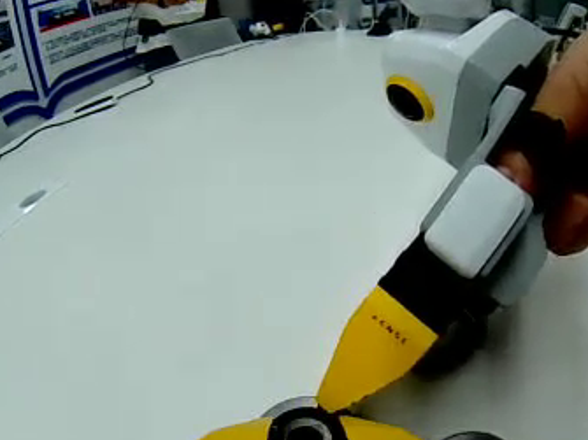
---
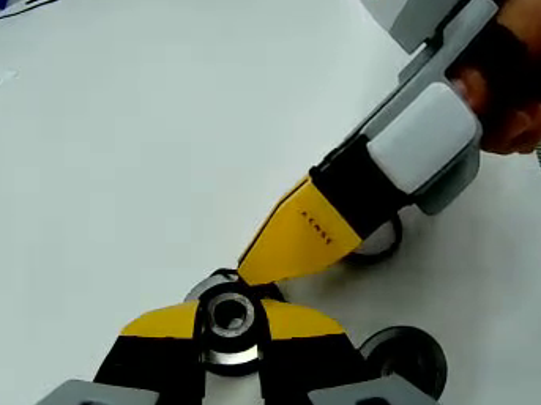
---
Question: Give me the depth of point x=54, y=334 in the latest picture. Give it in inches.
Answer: 5.3 inches, roughly.

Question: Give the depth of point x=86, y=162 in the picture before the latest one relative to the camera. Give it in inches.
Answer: About 18.1 inches from the camera.

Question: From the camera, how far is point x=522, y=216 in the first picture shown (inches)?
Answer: Looks like 3.7 inches.

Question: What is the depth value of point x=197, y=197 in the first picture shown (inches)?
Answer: Somewhere near 12.5 inches.

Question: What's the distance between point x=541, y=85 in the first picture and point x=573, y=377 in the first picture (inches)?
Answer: Looks like 5.3 inches.

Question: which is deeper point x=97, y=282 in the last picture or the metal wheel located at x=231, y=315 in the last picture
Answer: Looks like point x=97, y=282 in the last picture.

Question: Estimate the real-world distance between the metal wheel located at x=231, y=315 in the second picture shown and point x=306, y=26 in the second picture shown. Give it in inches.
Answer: About 13.5 inches apart.

